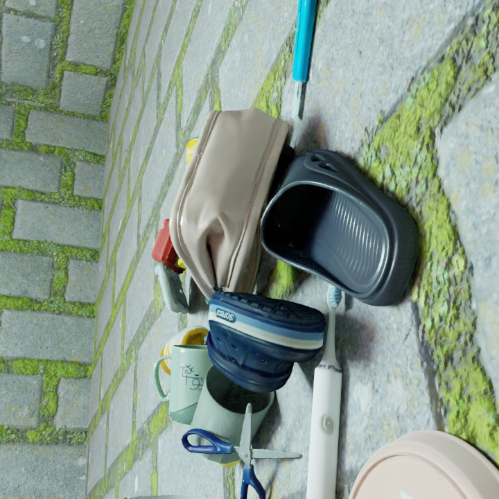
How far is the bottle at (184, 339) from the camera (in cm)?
105.0
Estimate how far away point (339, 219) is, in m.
0.565
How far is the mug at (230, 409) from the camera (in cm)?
78.6
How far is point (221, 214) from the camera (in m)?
0.702
